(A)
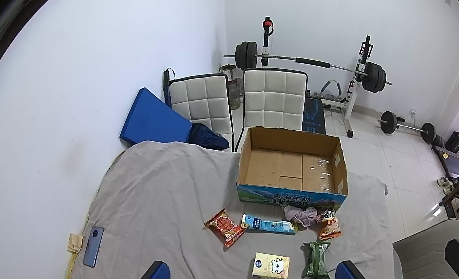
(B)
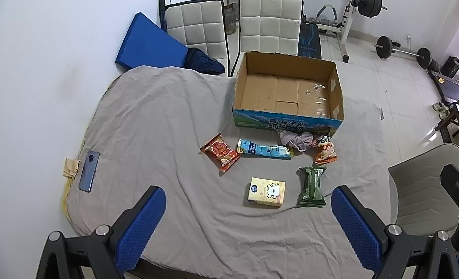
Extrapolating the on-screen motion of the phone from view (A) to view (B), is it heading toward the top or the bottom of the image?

the top

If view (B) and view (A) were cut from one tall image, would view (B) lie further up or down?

down

